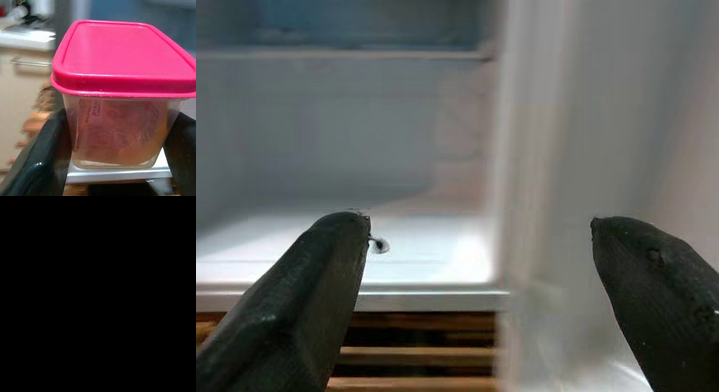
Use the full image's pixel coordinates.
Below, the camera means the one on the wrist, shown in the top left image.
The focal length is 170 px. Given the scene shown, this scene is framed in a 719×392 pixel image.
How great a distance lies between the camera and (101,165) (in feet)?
0.34

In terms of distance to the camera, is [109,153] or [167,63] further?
[109,153]

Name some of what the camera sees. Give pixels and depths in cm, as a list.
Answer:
- pink-lidded container [125, 94]: 6.1 cm

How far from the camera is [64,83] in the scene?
0.06 metres

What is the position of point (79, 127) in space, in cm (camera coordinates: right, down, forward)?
(-0.9, 1.5, 8.2)

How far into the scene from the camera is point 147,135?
3.38 inches

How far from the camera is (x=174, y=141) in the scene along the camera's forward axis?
0.08m

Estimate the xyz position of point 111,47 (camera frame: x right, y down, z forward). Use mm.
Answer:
(7, -28, 91)

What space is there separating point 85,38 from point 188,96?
6.6 centimetres

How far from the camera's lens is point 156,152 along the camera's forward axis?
0.09 meters

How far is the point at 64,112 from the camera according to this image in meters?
0.09

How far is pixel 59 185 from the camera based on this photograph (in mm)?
70

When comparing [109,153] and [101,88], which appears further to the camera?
[109,153]

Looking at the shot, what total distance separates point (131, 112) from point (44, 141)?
0.04m

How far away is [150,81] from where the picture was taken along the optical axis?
6.0 cm

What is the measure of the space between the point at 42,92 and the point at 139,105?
60.1 centimetres

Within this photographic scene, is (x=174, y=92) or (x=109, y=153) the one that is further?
(x=109, y=153)

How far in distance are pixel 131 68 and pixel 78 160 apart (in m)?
0.07
